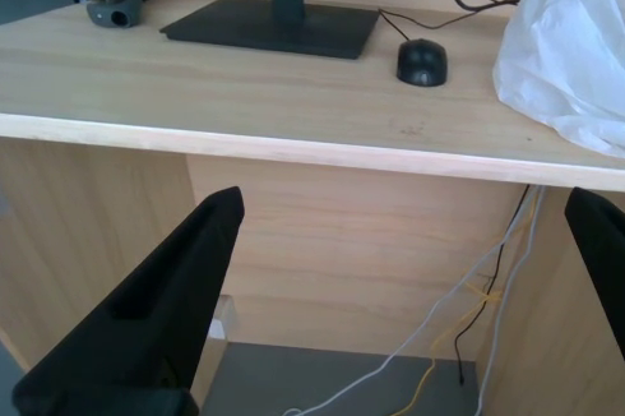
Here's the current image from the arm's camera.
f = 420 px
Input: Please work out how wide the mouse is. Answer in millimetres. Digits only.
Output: 47
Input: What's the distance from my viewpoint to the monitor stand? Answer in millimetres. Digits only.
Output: 487
